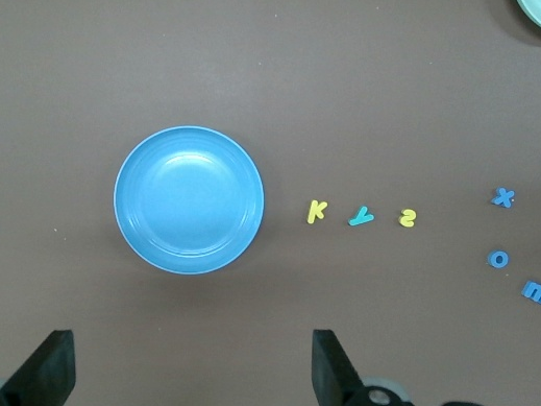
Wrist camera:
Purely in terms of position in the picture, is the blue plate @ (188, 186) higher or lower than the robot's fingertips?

higher

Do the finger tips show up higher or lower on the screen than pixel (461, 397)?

higher

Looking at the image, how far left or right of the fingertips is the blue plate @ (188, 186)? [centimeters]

3.4 left

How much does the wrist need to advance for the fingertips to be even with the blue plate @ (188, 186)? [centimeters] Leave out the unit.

38.8

